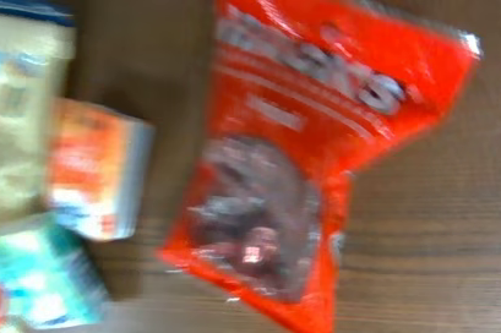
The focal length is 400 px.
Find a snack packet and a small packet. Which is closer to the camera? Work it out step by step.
Snack packet: pixel (338, 75), depth ≈ 16.5 cm
Small packet: pixel (104, 140), depth ≈ 22.4 cm
Depths: 16.5 < 22.4
Answer: snack packet
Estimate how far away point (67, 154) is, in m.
0.234
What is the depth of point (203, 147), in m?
0.234
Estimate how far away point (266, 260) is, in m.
0.195
